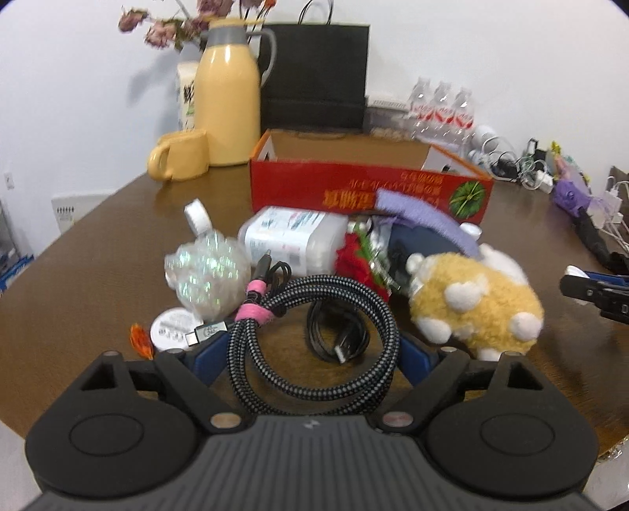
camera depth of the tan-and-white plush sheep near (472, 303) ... 15.6 cm
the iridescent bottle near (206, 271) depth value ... 18.6 cm
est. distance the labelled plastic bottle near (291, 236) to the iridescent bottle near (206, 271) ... 7.6 cm
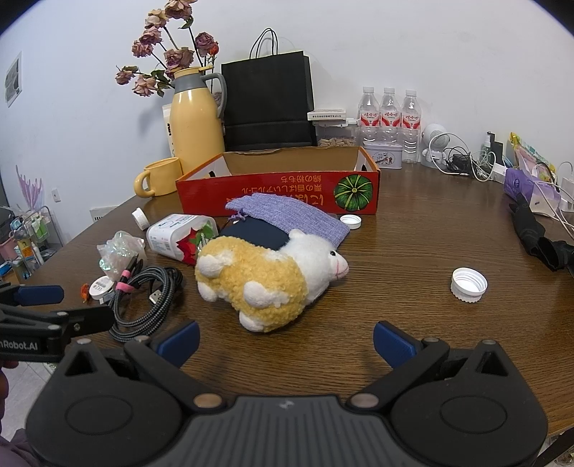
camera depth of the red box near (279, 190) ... 39.4 cm
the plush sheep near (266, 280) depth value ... 19.1 cm
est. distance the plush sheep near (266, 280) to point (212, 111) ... 58.1 cm
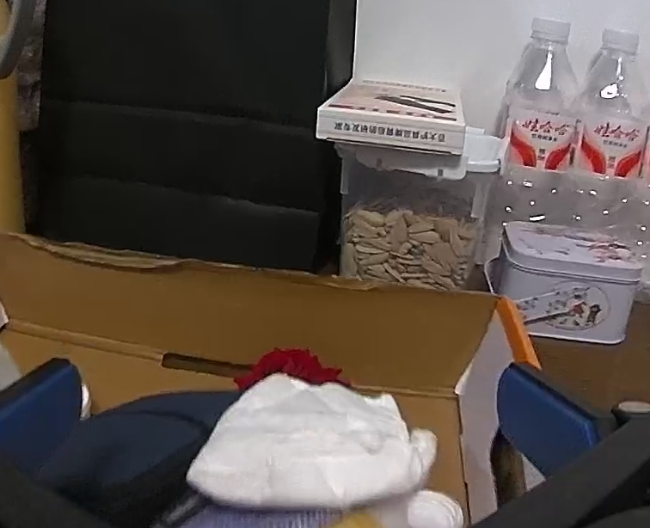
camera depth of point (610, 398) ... 38.2 cm
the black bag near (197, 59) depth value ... 46.3 cm
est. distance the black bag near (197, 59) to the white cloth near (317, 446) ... 35.1 cm
